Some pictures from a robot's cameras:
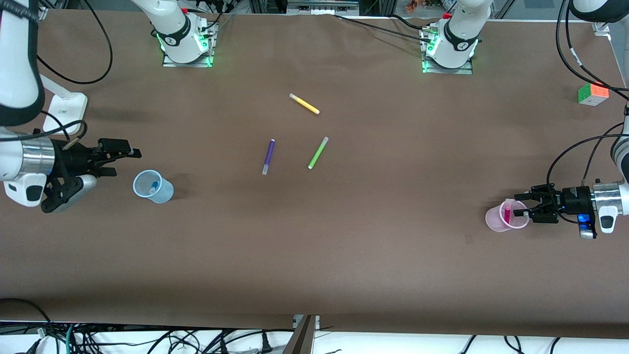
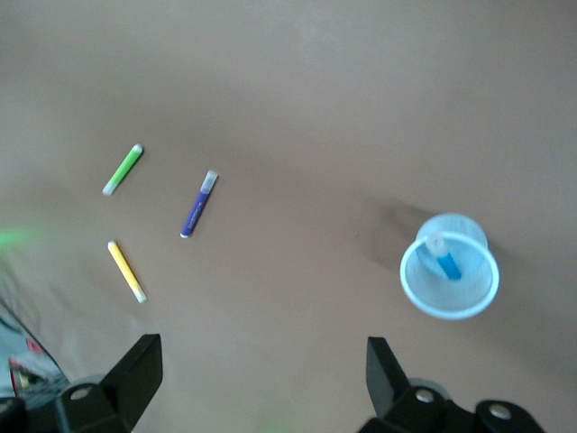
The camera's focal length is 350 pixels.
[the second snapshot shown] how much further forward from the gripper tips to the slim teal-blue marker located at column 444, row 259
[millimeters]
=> 188 millimeters ahead.
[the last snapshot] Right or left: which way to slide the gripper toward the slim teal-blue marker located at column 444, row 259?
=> Hmm, right.
